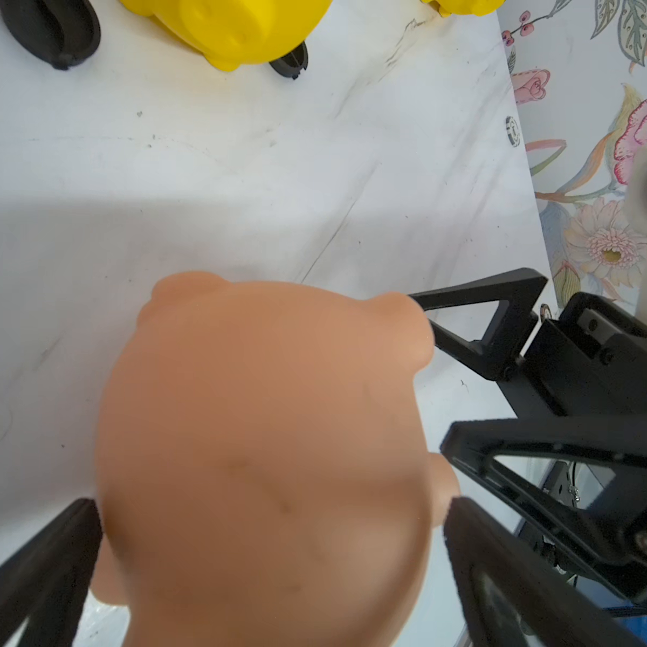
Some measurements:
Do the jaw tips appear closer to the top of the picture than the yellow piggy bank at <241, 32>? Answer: no
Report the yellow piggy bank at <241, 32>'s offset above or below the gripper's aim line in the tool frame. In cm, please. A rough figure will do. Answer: up 12
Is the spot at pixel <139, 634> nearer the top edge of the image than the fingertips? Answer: no
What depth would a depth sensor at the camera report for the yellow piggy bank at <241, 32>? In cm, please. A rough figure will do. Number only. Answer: 14
